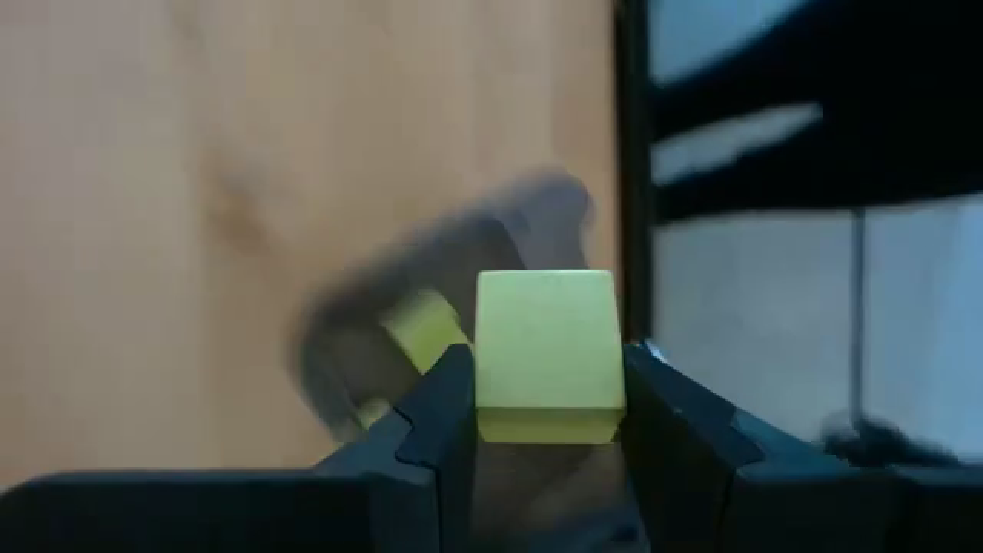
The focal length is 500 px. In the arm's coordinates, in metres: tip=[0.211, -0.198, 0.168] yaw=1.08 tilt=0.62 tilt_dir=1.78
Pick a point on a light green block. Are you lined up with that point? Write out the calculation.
Light green block: pixel (549, 357)
Where the gripper would land if it went straight down: (541, 368)
Offset right in the image ≈ -0.006 m
Offset up in the image ≈ 0.005 m
Image right, in the arm's axes = (cos(yaw), sin(yaw)) = (cos(1.08), sin(1.08)) = (0.471, 0.882)
Image up, in the arm's axes = (-sin(yaw), cos(yaw)) = (-0.882, 0.471)
Move = offset right × image right + offset up × image up = -0.006 × (0.471, 0.882) + 0.005 × (-0.882, 0.471) = (-0.007, -0.003) m
New position = tip + move = (0.211, -0.198) + (-0.007, -0.003) = (0.204, -0.201) m
Distance to move = √((-0.007)² + (-0.003)²) = 0.008 m
Lined up (within 0.02 m)? 0.008 < 0.02, so yes
